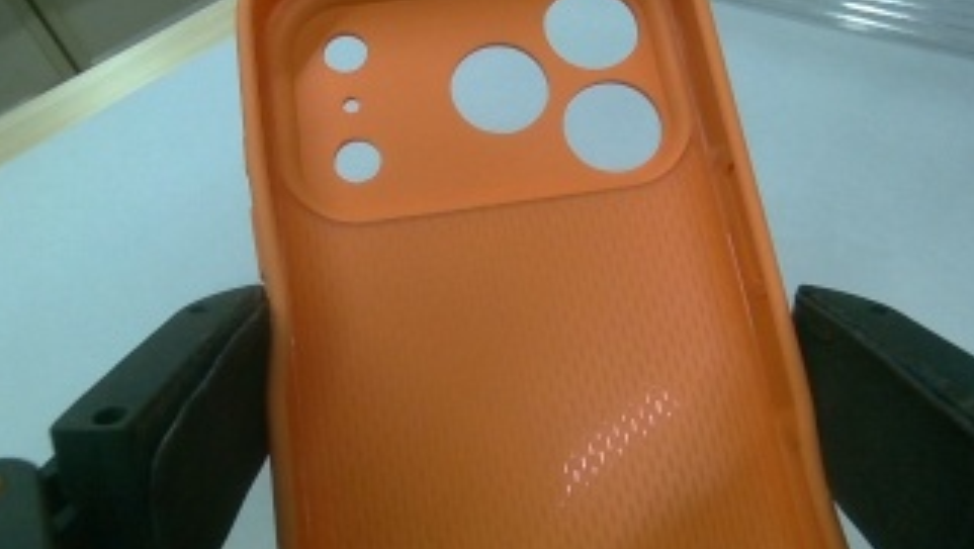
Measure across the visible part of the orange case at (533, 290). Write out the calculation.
True span ≈ 6.7 cm
Edges: (275, 311), (774, 271)
Span in pixels = sqrt((774 - 275)^2 + (311 - 271)^2) = 501 px
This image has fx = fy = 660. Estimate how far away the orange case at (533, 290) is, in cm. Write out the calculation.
Distance = focal length * true span / span in pixels = 660 * 6.7 / 501 = 8.8 cm
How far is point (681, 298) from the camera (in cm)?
9.3
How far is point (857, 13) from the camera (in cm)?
29.1
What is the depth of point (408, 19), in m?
0.103
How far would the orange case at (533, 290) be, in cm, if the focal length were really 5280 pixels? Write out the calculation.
Distance = focal length * true span / span in pixels = 5280 * 6.7 / 501 = 70.6 cm
